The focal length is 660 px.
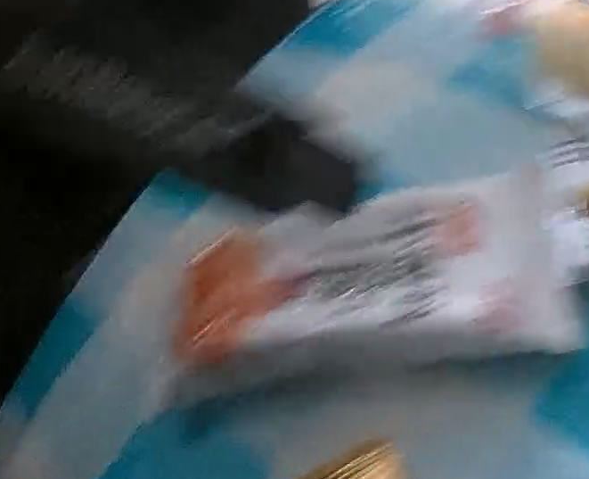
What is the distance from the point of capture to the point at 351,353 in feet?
0.632

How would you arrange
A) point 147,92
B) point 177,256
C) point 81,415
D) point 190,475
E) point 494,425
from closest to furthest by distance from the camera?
point 147,92 → point 494,425 → point 190,475 → point 81,415 → point 177,256

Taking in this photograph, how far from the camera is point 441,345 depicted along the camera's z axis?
0.182 m

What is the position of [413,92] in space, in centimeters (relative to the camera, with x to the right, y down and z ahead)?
(4.7, -6.3, 27.3)

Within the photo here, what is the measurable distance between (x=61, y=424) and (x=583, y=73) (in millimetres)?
220

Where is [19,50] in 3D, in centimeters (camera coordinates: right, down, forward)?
(-4.0, -2.8, 8.7)

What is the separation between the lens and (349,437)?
185 mm

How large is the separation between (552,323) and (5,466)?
20.0 centimetres

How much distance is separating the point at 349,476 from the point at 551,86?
0.152 meters

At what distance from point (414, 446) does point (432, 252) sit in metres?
0.058

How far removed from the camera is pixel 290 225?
0.224 m

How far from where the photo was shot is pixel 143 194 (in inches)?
11.43

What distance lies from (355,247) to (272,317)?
0.034 meters

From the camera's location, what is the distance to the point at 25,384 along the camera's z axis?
0.246 m

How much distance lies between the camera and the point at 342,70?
30.1 centimetres

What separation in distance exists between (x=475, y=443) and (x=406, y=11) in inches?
8.97

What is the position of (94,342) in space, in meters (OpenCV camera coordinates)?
(-0.078, 0.036, 0.245)

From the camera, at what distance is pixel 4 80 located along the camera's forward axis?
8.7 cm

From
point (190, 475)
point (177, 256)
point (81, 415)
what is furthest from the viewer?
point (177, 256)

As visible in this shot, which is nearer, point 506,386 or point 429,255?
point 506,386

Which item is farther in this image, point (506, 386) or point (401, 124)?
point (401, 124)

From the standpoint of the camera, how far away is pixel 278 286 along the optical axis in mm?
210

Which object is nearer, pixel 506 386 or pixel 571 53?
pixel 506 386
